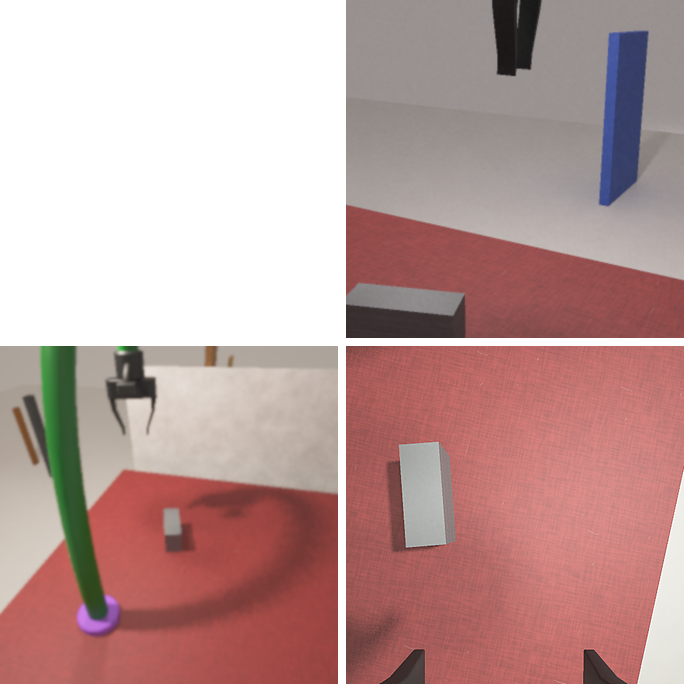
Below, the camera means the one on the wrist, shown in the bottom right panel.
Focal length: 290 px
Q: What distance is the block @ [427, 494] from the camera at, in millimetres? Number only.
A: 323
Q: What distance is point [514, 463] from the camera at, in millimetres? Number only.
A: 396
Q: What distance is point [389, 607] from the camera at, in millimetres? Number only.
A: 383
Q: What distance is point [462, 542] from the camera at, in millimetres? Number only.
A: 389
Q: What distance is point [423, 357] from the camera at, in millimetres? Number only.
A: 396
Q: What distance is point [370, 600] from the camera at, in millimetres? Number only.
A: 382
